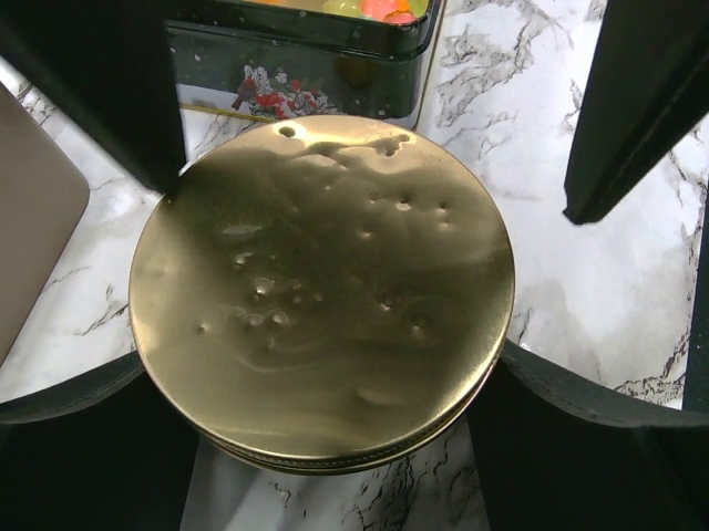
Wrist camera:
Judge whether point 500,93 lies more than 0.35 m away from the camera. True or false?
False

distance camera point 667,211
Roughly 17.7 cm

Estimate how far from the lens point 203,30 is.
Roughly 16.0 cm

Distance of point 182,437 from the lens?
Roughly 11.4 cm

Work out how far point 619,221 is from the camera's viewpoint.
Roughly 17.4 cm

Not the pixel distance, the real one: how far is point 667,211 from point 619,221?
Roughly 2.2 cm

